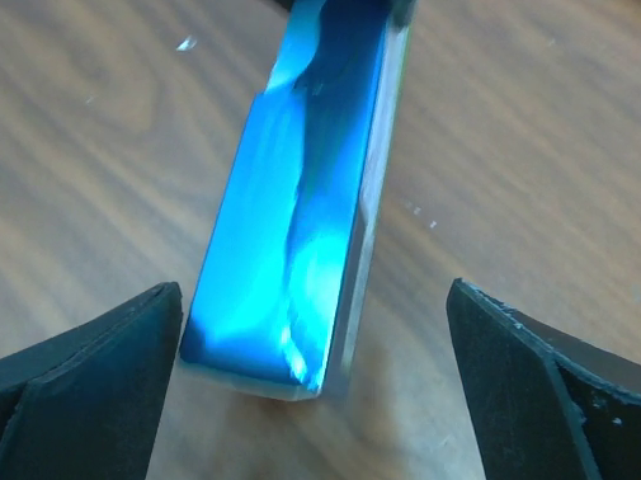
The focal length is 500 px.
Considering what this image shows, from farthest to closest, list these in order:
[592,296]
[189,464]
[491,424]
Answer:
[592,296] > [189,464] > [491,424]

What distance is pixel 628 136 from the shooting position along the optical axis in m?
0.26

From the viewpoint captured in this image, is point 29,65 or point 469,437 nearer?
point 469,437

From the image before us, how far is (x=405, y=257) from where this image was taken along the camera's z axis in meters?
0.22

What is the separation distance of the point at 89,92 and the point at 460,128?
0.619 feet

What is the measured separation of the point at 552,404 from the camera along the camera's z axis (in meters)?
0.08

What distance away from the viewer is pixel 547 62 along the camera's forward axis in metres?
0.27

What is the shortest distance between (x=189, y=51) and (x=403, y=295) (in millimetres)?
169

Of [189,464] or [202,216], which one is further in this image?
[202,216]

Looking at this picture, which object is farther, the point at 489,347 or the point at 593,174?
the point at 593,174

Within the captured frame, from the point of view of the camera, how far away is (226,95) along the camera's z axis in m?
0.25

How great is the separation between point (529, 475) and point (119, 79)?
0.25m

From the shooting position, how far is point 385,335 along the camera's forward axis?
21.1 centimetres

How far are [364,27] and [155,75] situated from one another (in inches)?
5.68

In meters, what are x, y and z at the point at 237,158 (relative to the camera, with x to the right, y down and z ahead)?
(-0.023, -0.023, 0.140)

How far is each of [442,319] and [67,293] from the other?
16.0cm

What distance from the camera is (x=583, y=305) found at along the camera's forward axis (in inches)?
8.65

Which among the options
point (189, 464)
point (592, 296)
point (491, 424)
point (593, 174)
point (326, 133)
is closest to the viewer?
point (491, 424)

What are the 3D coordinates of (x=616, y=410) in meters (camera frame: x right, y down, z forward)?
(0.039, 0.023, 0.066)

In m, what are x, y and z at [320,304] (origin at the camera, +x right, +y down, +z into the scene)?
(0.000, 0.015, 0.120)

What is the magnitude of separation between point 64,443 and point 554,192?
229 millimetres

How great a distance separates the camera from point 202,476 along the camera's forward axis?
188mm

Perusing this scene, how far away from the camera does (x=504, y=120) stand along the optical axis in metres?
0.26
